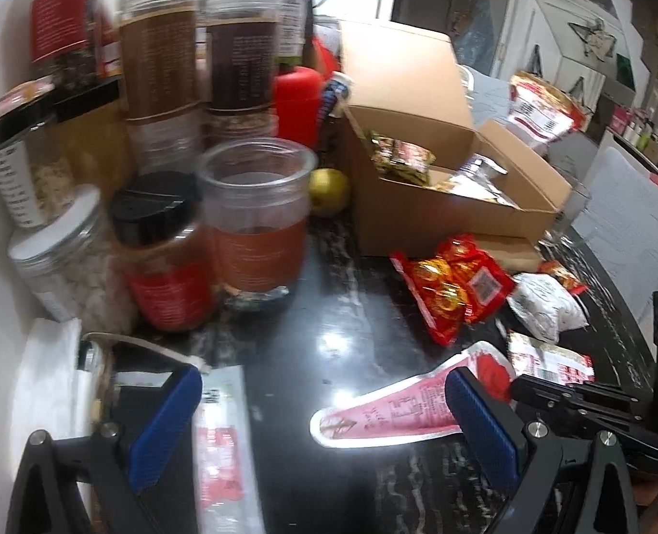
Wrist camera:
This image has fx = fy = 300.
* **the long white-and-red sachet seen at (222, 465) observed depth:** 14.7 centimetres
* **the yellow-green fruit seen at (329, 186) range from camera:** 30.0 centimetres
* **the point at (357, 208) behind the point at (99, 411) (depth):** 16.7 centimetres
